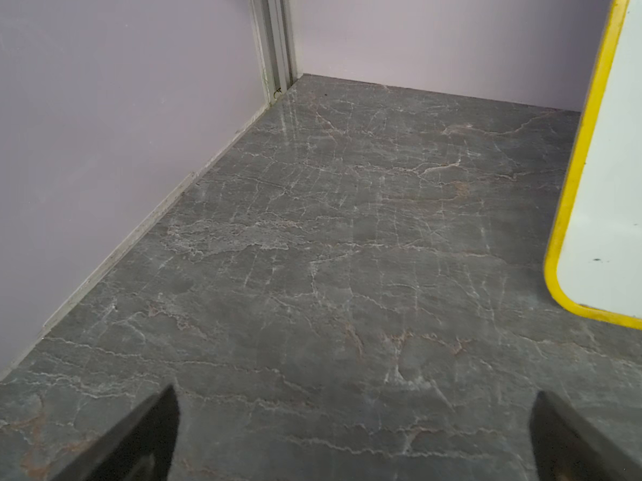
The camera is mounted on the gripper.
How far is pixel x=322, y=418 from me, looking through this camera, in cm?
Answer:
19 cm
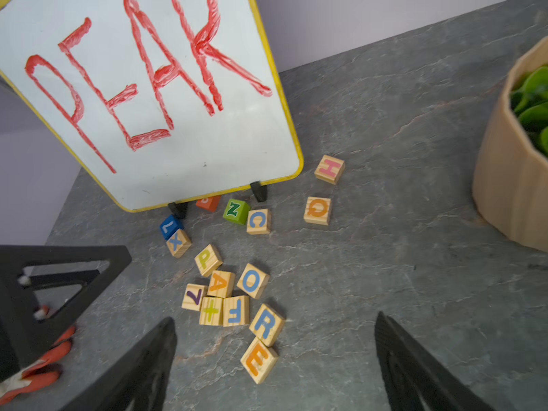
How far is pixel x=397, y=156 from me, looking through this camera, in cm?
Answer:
29 cm
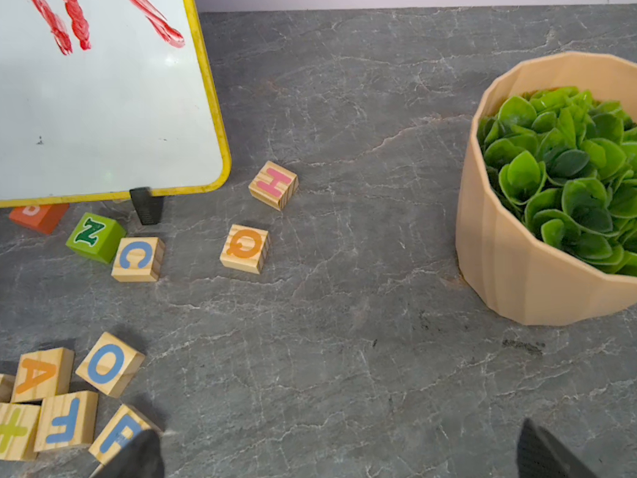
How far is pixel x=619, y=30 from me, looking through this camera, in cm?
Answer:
41 cm
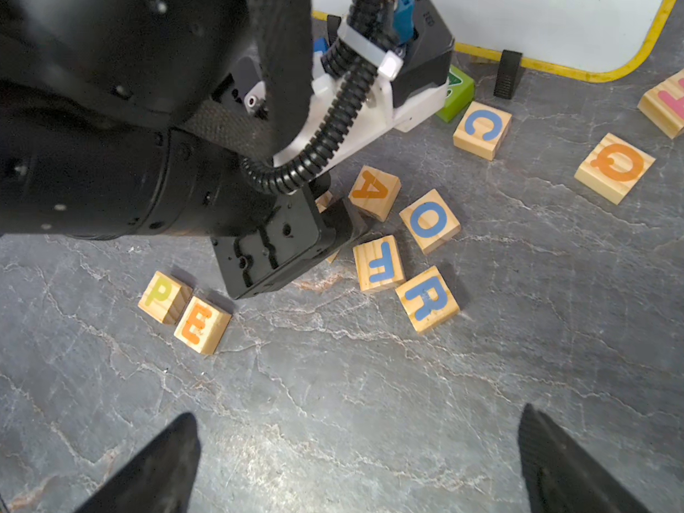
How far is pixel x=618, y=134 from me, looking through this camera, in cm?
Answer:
23 cm
